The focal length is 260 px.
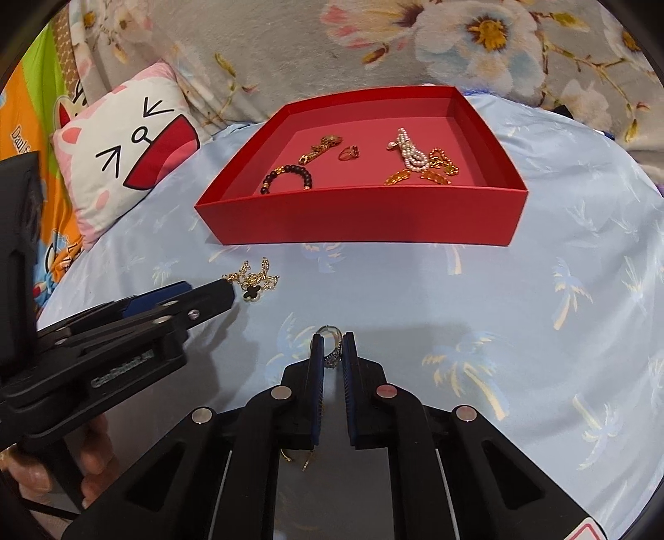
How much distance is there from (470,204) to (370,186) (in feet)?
0.199

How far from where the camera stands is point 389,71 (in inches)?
12.68

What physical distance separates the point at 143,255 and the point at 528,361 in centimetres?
37.3

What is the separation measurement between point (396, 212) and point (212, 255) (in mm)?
160

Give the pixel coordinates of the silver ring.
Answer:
(330, 345)

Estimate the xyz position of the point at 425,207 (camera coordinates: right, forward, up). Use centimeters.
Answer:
(5.5, 14.2, 4.3)

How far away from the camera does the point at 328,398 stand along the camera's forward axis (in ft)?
0.387

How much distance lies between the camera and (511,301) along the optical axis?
126 mm

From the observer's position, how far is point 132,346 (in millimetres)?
62

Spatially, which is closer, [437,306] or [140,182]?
[437,306]

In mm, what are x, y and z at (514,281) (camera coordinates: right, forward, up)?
(114, 134, -1)

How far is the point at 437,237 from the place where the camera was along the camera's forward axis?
6.30 inches

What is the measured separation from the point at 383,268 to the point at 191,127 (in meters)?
0.515

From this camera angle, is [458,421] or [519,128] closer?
[458,421]

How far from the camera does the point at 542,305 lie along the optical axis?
11.7 centimetres

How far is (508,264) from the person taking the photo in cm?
14.2

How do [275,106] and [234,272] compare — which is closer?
[234,272]

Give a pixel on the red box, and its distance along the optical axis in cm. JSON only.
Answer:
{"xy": [361, 216], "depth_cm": 16.0}

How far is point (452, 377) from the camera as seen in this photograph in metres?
0.110
